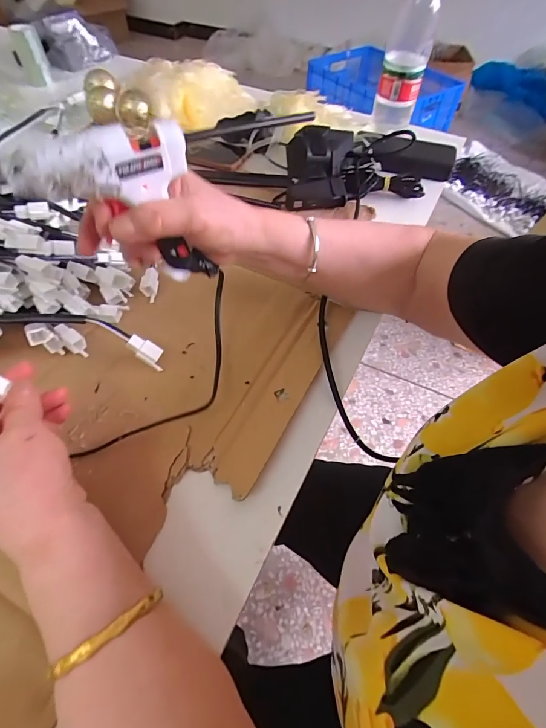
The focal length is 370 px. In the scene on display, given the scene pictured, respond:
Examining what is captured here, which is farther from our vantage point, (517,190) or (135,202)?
(517,190)

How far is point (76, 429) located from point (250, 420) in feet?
0.472

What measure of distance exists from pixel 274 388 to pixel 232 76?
2.288ft

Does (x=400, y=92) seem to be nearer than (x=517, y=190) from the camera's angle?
Yes

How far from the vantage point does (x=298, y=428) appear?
12.40 inches

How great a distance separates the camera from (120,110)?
1.987 ft

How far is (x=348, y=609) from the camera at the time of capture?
276mm

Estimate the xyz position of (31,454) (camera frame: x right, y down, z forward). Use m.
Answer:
(-0.140, 0.052, 0.216)

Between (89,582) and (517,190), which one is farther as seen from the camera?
(517,190)

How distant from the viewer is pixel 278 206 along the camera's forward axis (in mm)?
486

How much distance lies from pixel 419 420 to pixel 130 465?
3.550 feet

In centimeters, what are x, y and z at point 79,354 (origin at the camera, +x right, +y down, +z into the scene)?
(-18.3, -0.9, 34.9)

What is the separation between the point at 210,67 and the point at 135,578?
0.785 meters

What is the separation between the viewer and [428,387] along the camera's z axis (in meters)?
1.284

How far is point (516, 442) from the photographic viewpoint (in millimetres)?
212

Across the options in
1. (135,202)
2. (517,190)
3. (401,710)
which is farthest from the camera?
(517,190)

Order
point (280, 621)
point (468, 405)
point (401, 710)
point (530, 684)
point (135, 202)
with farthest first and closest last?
point (280, 621) > point (468, 405) > point (135, 202) > point (401, 710) > point (530, 684)

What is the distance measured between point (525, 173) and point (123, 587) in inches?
106.84

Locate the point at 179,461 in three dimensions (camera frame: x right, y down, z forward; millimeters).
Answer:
(-74, 77, 296)

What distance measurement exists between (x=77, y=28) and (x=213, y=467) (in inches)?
37.08

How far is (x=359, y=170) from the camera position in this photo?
0.516 metres

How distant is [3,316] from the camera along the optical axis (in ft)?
1.054

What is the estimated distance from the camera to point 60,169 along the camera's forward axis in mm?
203
